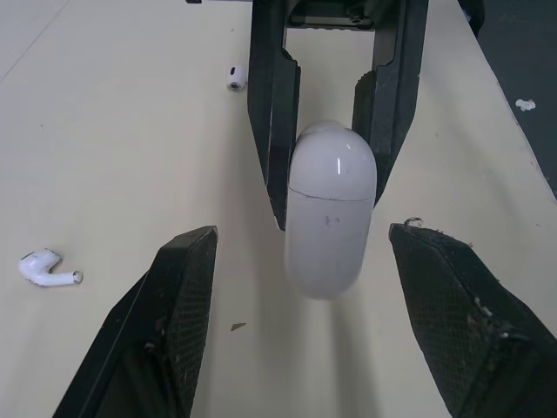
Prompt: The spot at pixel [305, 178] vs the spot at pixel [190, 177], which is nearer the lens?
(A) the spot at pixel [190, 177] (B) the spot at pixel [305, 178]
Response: (B) the spot at pixel [305, 178]

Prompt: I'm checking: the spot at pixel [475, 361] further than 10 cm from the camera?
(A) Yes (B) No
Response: (B) No

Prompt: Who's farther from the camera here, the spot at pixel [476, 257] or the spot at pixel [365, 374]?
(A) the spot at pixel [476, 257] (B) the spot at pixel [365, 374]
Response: (B) the spot at pixel [365, 374]

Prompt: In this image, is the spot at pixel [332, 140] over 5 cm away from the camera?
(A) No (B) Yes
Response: (B) Yes

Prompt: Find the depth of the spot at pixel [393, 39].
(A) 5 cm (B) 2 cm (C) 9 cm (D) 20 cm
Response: (C) 9 cm

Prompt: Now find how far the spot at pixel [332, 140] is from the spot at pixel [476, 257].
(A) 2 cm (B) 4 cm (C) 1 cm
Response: (B) 4 cm

